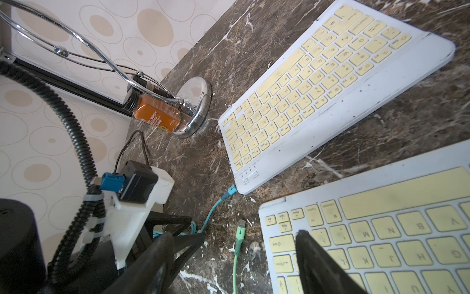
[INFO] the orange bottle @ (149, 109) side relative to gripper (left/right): left
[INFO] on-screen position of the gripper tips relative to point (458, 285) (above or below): above
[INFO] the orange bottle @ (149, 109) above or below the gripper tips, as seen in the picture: above
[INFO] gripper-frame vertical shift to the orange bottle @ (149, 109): up 0.2 cm
